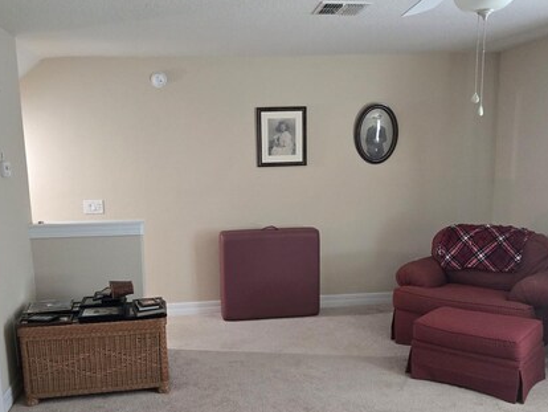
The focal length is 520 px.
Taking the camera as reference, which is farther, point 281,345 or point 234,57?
point 234,57

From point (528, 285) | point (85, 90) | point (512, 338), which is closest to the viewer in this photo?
point (512, 338)

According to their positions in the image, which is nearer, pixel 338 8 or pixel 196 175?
pixel 338 8

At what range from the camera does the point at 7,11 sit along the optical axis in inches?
112

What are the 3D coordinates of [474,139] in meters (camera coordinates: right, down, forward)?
(1.89, -0.62, 5.15)

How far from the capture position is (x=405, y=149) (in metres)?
5.07

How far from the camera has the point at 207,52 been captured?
442 centimetres

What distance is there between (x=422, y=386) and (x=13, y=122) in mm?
3061

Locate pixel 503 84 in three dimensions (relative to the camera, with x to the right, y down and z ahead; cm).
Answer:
(209, -110, 502)

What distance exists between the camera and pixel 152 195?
468 centimetres

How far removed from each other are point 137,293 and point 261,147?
1912 millimetres

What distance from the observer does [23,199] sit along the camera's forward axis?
3.32m

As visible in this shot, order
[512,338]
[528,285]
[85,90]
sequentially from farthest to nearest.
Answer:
[85,90]
[528,285]
[512,338]

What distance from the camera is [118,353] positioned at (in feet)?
10.0

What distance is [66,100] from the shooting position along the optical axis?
14.6ft

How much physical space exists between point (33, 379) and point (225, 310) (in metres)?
1.91

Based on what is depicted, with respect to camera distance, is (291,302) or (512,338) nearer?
(512,338)

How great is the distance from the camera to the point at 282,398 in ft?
10.2

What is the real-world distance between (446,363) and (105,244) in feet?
7.67

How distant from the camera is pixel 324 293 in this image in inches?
200

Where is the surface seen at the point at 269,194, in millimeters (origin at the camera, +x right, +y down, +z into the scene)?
(-49, -106, 4897)

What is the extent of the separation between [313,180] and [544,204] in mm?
1932

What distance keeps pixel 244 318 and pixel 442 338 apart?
189 centimetres
